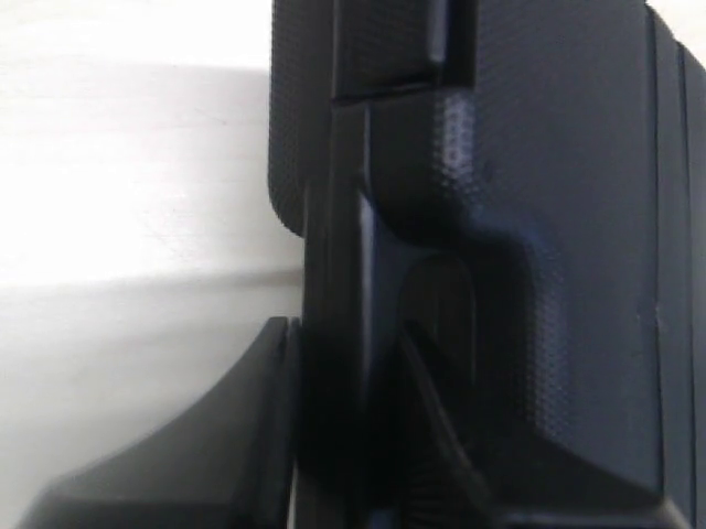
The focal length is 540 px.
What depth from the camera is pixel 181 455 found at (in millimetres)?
64

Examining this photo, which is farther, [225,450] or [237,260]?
[237,260]

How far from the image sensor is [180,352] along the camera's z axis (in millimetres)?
215

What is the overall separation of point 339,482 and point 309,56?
0.08m

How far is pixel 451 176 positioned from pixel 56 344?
0.570 ft

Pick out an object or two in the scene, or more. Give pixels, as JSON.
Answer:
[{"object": "case", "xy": [552, 220]}]

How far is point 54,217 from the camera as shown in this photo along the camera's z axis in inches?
8.15

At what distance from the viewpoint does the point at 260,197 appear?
230 mm

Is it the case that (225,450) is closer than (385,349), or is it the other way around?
(225,450)

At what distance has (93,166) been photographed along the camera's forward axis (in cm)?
21.3

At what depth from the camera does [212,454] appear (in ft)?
0.21

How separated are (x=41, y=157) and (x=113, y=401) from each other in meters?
0.10

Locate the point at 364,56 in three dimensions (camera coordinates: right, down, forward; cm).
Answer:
(0.3, -3.5, 10.3)

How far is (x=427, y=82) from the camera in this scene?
96 mm

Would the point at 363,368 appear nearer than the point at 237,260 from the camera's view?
Yes

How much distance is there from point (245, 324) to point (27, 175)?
0.10 meters

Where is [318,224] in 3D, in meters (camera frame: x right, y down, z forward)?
(-0.006, -0.003, 0.108)

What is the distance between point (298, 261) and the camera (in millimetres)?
233
